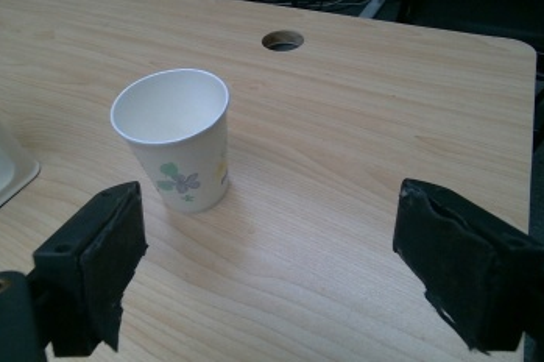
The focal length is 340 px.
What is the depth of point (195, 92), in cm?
23.1
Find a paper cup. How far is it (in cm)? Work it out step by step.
Pixel: (169, 108)
Opposite edges: (169, 70), (169, 206)
Apparent span = 206 - 70 = 136 px
Real span ≈ 9.3 cm
Distance = focal length × real span / apparent span = 340 × 9.3 / 136 = 23.3 cm
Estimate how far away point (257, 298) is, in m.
0.203
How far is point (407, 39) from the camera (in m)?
0.379
